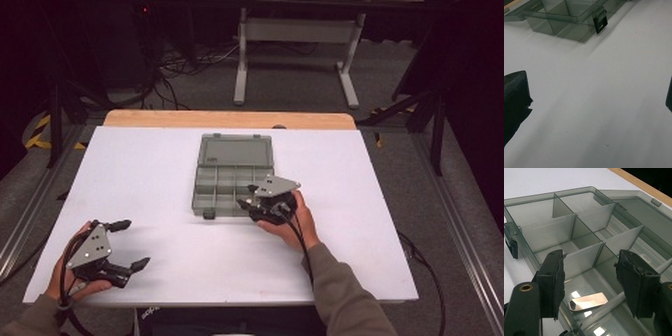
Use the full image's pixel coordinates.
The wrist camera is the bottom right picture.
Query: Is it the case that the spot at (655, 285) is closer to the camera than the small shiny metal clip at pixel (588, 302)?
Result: yes
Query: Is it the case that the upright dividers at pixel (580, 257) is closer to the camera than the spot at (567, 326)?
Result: no
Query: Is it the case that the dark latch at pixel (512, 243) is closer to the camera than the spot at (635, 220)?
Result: yes
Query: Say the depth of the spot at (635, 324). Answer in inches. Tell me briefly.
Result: Along the camera's viewing axis, the spot at (635, 324) is 5.6in out.
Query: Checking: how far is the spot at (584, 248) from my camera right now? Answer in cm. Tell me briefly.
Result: Seen from the camera, the spot at (584, 248) lies at a depth of 13.6cm.
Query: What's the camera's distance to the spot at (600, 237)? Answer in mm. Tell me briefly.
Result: The depth of the spot at (600, 237) is 217mm.
